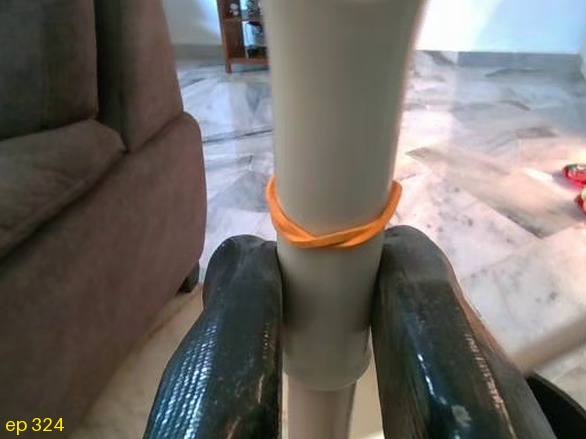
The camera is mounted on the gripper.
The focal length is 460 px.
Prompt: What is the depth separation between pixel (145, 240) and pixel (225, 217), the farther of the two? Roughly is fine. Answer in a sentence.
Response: The front-to-back separation from pixel (145, 240) back to pixel (225, 217) is 60 centimetres.

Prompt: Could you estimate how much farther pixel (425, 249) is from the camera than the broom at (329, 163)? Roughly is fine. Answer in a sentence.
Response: Behind the broom at (329, 163), at a greater camera distance, sits pixel (425, 249), by 2 centimetres.

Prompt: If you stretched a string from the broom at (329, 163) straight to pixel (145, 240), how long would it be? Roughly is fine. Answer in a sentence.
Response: Between the broom at (329, 163) and pixel (145, 240), the distance is 84 centimetres.

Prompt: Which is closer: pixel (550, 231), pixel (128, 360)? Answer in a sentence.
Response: In this photo, of pixel (550, 231) and pixel (128, 360), the one closer to the camera is pixel (128, 360).

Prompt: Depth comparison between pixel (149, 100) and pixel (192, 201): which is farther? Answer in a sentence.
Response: Out of pixel (149, 100) and pixel (192, 201), the one further from the camera is pixel (192, 201).

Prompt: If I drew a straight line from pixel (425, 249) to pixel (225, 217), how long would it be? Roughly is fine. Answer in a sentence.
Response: The segment joining pixel (425, 249) and pixel (225, 217) has a length of 139 centimetres.

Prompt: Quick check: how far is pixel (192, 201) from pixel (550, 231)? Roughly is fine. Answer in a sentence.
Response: The distance from pixel (192, 201) to pixel (550, 231) is 100 centimetres.

